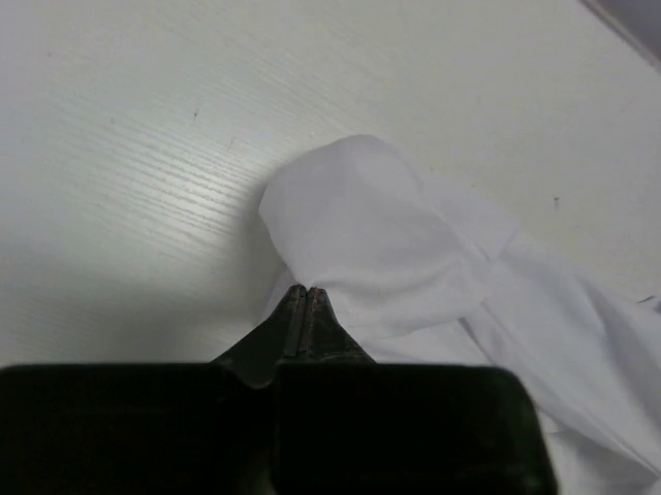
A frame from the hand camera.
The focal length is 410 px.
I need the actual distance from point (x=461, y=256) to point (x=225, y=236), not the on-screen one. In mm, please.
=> 150 mm.
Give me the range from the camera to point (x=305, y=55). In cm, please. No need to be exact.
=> 25 cm.
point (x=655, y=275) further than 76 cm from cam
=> No.
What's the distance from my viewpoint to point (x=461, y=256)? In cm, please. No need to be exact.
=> 26 cm.
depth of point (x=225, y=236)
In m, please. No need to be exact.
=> 0.24 m.
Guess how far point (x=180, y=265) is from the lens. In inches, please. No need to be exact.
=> 9 in.
